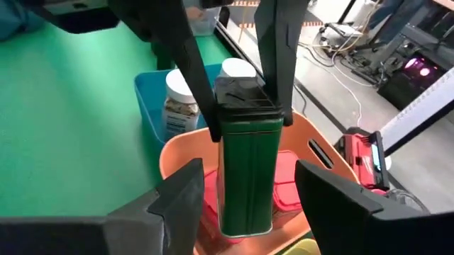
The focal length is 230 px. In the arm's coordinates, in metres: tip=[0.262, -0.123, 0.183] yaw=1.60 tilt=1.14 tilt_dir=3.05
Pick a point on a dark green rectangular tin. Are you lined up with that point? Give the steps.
Dark green rectangular tin: pixel (244, 166)
Spot straight below the gripper: (246, 179)
Offset right in the picture ≈ -0.002 m
Offset up in the picture ≈ 0.004 m
Picture right, in the arm's axes = (cos(yaw), sin(yaw)) = (cos(1.60), sin(1.60)) = (-0.029, 1.000)
Picture up, in the arm's axes = (-sin(yaw), cos(yaw)) = (-1.000, -0.029)
Move = offset right × picture right + offset up × picture up = -0.002 × (-0.029, 1.000) + 0.004 × (-1.000, -0.029) = (-0.004, -0.002) m
Goal = tip + move = (0.262, -0.123) + (-0.004, -0.002) = (0.258, -0.125) m
Length of the move = √((-0.004)² + (-0.002)²) = 0.004 m
Lined up (within 0.02 m)? 0.004 < 0.02, so yes
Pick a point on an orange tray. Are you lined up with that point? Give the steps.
Orange tray: pixel (177, 153)
Spot straight below the gripper: (246, 179)
Offset right in the picture ≈ -0.039 m
Offset up in the picture ≈ 0.093 m
Picture right, in the arm's axes = (cos(yaw), sin(yaw)) = (cos(1.60), sin(1.60)) = (-0.029, 1.000)
Picture up, in the arm's axes = (-sin(yaw), cos(yaw)) = (-1.000, -0.029)
Move = offset right × picture right + offset up × picture up = -0.039 × (-0.029, 1.000) + 0.093 × (-1.000, -0.029) = (-0.092, -0.042) m
Goal = tip + move = (0.262, -0.123) + (-0.092, -0.042) = (0.170, -0.165) m
Length of the move = √((-0.092)² + (-0.042)²) = 0.101 m
Lined up (within 0.02 m)? 0.101 ≥ 0.02, so no
